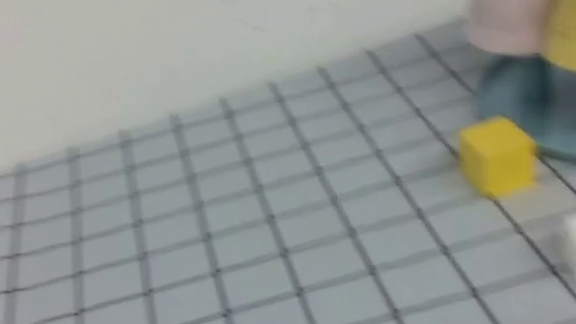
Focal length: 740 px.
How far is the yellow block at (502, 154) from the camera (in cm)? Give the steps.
Real size ≈ 5.1 cm
Opposite edges: (462, 169), (535, 143)
Size in the image = sqrt((535 - 462)^2 + (169 - 143)^2) = 77 px
Depth = focal length * real size / size in the image = 740 * 5.1 / 77 = 49.0 cm
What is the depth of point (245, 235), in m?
0.533
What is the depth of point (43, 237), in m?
0.584
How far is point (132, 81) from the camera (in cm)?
67.6
